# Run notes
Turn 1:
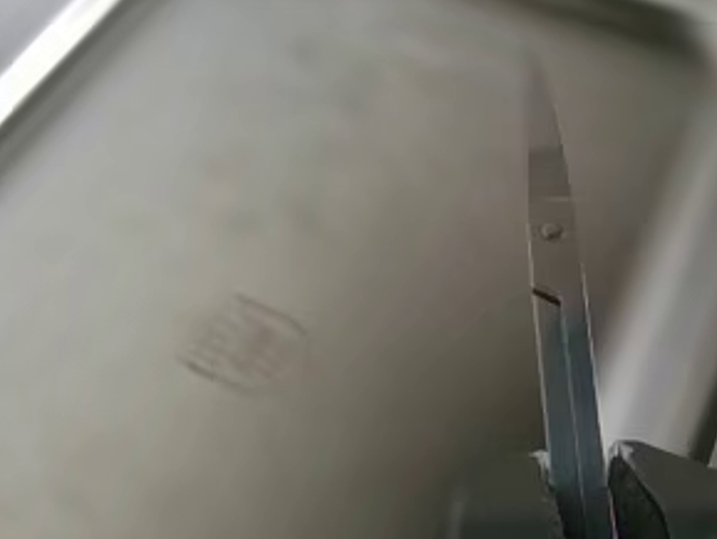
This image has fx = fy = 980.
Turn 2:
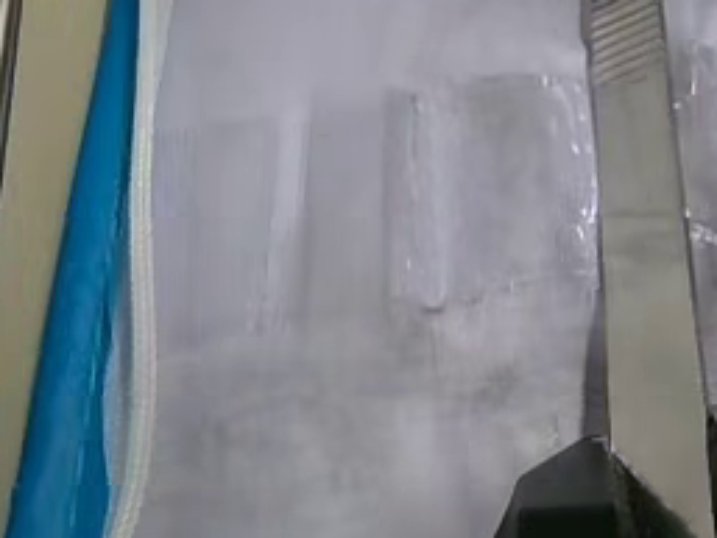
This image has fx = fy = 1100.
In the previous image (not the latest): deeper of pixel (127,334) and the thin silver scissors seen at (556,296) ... Pixel (127,334).
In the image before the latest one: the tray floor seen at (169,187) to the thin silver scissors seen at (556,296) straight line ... 0.14 meters.
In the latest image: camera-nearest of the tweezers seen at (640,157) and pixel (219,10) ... The tweezers seen at (640,157).
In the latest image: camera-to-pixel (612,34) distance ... 0.13 meters.
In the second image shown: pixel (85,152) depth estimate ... 0.14 meters.
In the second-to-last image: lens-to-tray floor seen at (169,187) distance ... 0.23 meters.
